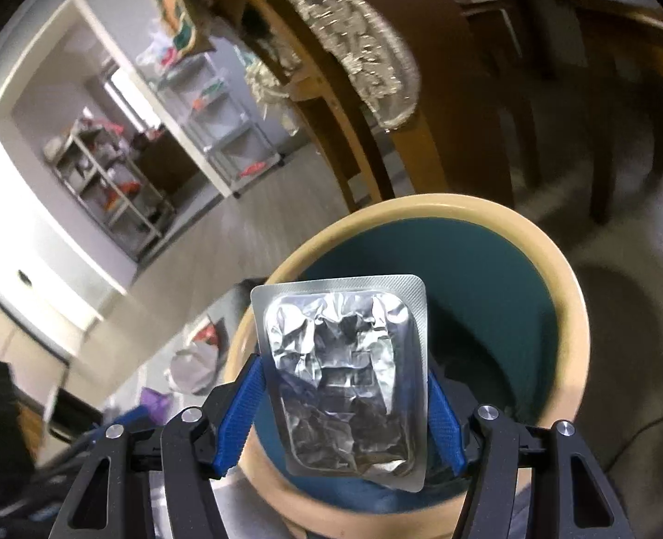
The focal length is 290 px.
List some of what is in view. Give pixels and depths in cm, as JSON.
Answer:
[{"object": "bin", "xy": [567, 314], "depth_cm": 11.1}]

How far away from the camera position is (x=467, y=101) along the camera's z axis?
0.21m

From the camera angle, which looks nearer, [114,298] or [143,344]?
[143,344]

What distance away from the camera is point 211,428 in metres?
0.07

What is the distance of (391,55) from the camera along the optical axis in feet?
0.59

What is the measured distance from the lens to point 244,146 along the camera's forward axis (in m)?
1.50

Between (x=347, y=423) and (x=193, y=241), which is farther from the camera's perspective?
(x=193, y=241)

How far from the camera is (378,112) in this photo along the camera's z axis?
10.55 inches

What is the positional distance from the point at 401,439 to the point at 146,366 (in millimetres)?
438

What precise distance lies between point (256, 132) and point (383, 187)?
1.30 m

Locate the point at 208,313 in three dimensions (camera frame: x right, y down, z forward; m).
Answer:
(-0.167, 0.058, 0.357)

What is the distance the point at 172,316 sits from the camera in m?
0.99

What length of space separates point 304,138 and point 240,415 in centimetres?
166.6

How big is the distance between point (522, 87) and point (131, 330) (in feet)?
5.80

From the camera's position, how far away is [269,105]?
79.0 cm

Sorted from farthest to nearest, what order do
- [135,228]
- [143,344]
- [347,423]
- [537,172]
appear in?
[135,228], [143,344], [537,172], [347,423]

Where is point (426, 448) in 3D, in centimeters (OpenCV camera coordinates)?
(3.7, 6.9, 9.1)

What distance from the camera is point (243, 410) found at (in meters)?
0.09
